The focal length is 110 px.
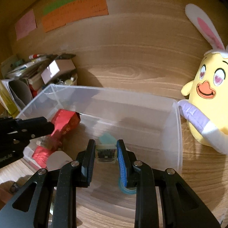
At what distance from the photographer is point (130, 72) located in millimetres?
258

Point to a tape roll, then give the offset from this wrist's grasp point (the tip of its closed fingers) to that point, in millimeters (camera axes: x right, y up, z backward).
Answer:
(127, 190), offset (30, -62, 10)

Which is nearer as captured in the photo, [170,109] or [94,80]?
[170,109]

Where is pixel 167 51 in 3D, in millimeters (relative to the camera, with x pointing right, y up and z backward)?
(123, 139, -192)

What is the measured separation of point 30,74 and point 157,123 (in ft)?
1.070

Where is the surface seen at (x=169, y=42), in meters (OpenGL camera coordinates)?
(0.125, 0.154, -0.176)

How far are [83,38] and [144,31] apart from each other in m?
0.148

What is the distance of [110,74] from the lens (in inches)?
10.89

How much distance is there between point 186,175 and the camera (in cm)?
12.9

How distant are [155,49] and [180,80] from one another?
10.0cm

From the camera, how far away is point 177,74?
220 millimetres

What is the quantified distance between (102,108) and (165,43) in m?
0.199

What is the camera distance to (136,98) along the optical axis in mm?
169

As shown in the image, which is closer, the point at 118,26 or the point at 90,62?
the point at 118,26

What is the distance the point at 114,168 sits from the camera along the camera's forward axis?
0.155 metres

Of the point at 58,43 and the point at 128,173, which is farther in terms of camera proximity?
the point at 58,43

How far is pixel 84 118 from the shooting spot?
0.768ft

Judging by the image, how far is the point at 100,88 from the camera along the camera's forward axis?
0.178m
